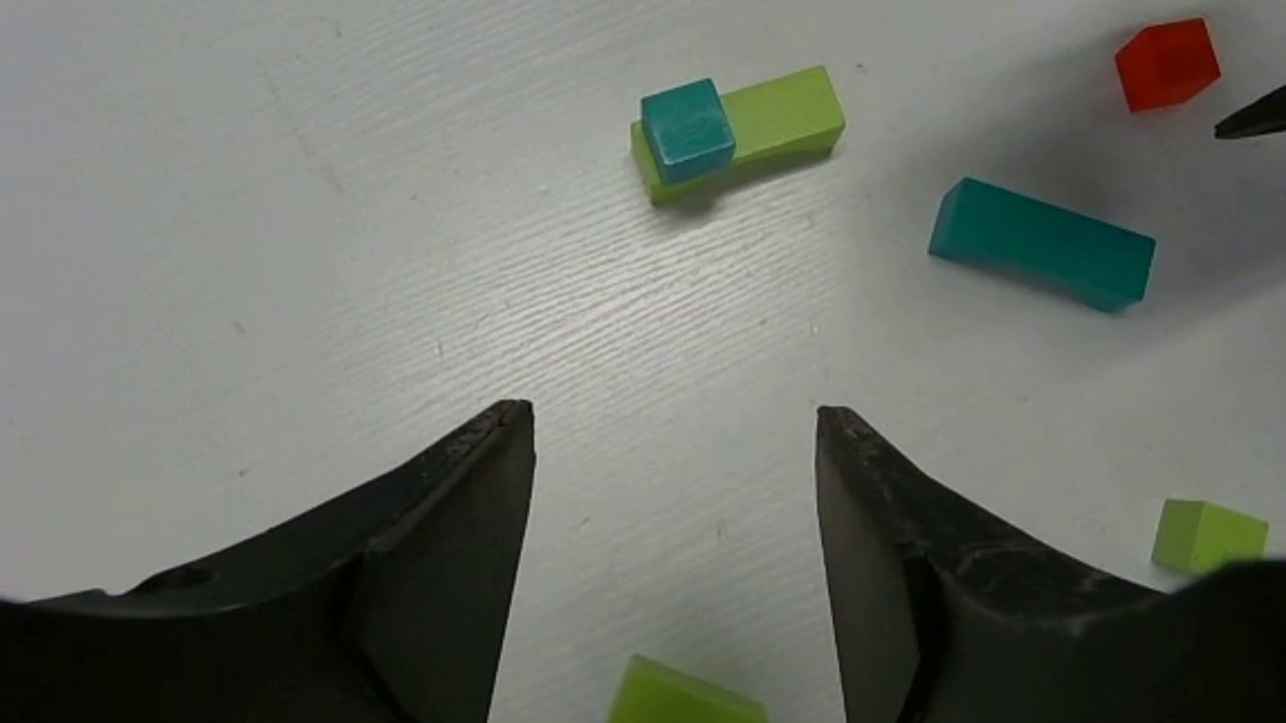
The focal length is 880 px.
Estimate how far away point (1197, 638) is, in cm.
3.8
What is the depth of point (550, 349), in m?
0.326
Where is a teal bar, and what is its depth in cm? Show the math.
Position in the image: (995, 227)
Opposite edges: (941, 213), (1148, 280)
Span in pixels = sqrt((1148 - 941)^2 + (280 - 213)^2) = 218 px
Physical span: about 7.9 cm
Distance from the camera = focal length * physical span / span in pixels = 880 * 7.9 / 218 = 31.9 cm
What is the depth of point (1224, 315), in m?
0.343
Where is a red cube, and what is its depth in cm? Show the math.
Position in the image: (1170, 66)
Opposite edges: (1157, 24), (1179, 105)
Span in pixels = sqrt((1179 - 1157)^2 + (105 - 24)^2) = 84 px
Physical span: about 3.3 cm
Distance from the camera = focal length * physical span / span in pixels = 880 * 3.3 / 84 = 34.6 cm
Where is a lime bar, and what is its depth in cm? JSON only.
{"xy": [676, 721], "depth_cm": 28.8}
